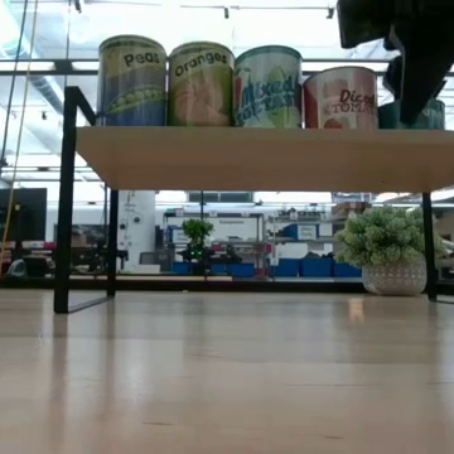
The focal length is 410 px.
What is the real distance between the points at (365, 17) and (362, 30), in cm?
2.5
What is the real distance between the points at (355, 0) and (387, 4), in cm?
3.3
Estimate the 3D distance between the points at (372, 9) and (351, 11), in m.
0.018
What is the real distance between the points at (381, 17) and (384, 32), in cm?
3.1
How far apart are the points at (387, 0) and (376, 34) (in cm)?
4.4
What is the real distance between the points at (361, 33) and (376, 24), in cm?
1.6
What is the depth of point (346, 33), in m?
0.404
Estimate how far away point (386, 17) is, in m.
0.382
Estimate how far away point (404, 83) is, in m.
0.342
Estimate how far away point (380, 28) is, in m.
0.400
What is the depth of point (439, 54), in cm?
32.7
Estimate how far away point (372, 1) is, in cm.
36.7
